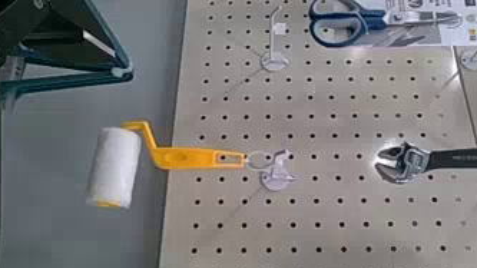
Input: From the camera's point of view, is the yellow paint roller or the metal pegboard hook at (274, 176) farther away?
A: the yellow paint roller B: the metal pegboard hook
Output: B
